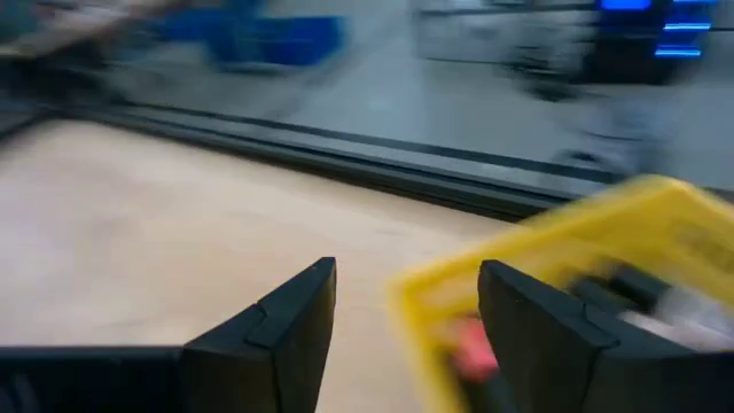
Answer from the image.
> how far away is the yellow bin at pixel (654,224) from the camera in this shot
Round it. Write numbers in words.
eighteen centimetres
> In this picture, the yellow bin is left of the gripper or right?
right
